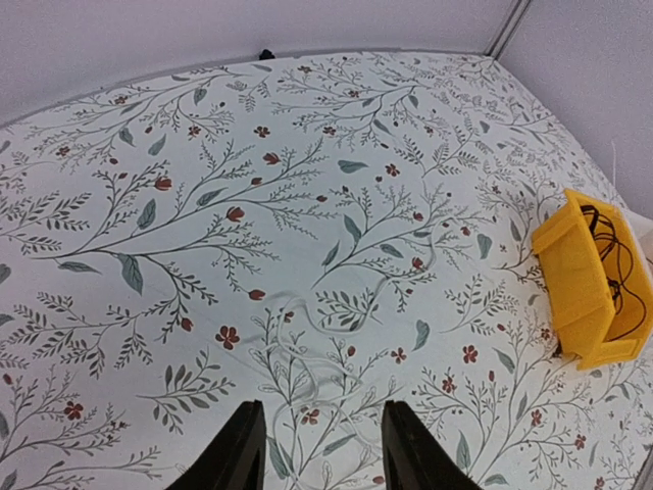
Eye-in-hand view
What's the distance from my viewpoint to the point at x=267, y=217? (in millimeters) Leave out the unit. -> 293
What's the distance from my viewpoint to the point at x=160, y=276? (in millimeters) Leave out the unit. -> 244
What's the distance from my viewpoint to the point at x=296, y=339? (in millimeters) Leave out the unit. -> 245
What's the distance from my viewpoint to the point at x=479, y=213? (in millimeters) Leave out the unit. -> 358
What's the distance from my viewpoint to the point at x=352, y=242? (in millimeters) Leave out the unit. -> 299
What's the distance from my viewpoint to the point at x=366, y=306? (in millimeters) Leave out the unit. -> 271
